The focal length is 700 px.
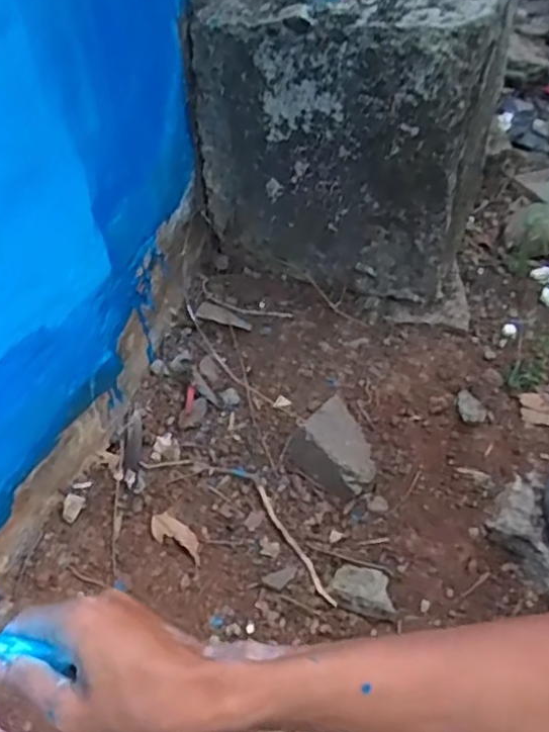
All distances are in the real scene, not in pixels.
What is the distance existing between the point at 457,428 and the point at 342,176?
282 mm

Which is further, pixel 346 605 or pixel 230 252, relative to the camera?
pixel 230 252

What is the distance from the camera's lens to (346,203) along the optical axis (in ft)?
2.408

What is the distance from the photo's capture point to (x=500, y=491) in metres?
0.687

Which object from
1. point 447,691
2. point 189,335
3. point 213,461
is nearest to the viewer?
point 447,691

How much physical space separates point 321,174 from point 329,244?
0.086m

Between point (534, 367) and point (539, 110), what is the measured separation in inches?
21.74

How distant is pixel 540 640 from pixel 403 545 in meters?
0.303

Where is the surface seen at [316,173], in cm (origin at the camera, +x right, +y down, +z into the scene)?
(4.4, -20.0, 72.3)

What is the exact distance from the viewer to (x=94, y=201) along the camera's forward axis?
60.7cm

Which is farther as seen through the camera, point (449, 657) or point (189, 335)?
point (189, 335)

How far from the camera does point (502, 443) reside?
72.2 centimetres

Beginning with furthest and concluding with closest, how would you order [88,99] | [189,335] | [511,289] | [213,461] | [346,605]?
[511,289], [189,335], [213,461], [346,605], [88,99]

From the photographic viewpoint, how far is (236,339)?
765 millimetres

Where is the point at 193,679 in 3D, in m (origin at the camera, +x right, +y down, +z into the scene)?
(-0.041, 0.159, 0.366)

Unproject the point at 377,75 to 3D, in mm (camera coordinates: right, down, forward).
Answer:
(93, -261, 620)

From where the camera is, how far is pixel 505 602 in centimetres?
65.8

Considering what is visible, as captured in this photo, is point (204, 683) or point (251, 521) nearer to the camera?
point (204, 683)

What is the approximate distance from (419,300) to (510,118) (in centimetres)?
45.4

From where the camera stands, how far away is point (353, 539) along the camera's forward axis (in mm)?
667

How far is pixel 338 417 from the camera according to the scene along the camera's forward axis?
0.701m

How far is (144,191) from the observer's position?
0.676 meters

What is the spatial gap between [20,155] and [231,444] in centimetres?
33.8
